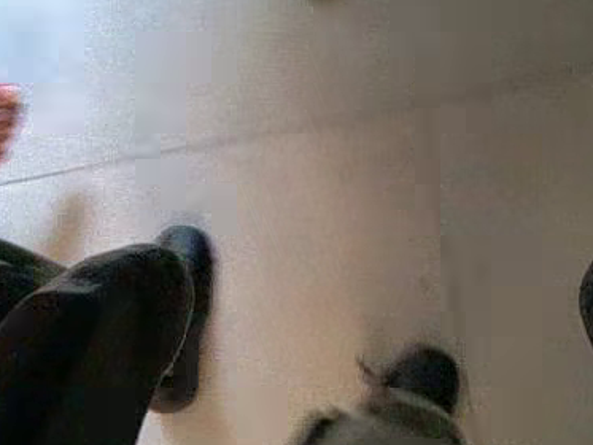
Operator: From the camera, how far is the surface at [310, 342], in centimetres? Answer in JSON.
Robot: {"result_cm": 64.7}
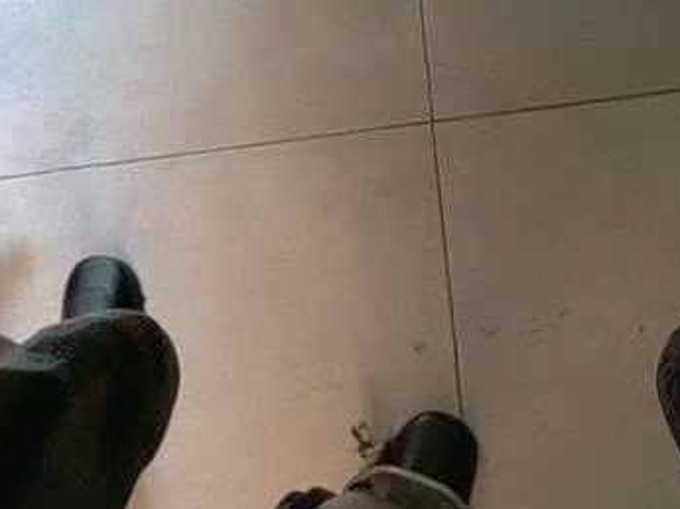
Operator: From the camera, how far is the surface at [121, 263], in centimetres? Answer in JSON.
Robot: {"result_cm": 66.7}
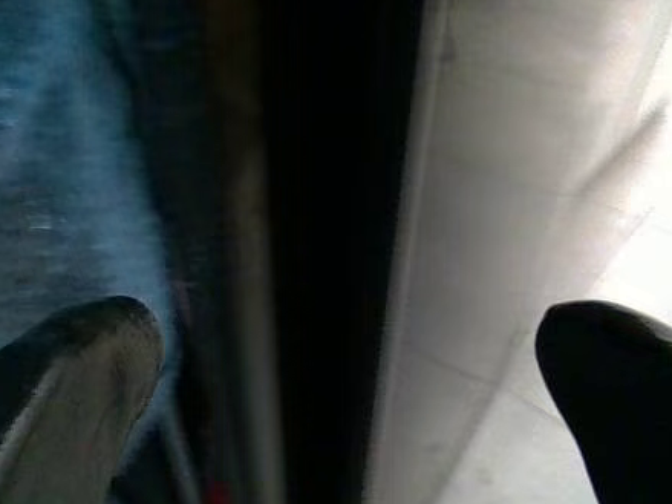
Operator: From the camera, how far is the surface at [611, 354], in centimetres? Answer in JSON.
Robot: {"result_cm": 8.5}
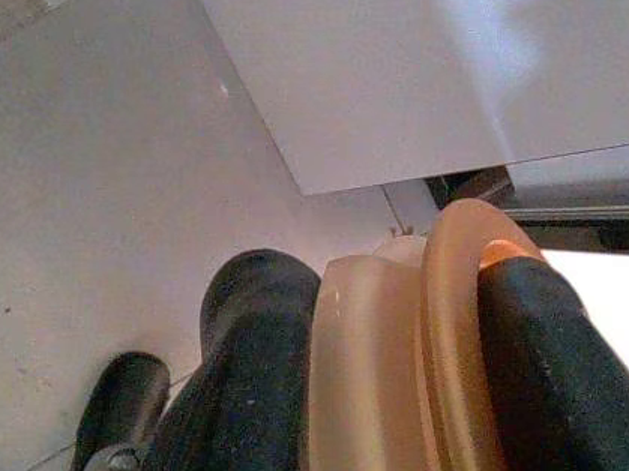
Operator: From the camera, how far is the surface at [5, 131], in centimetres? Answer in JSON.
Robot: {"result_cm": 57.8}
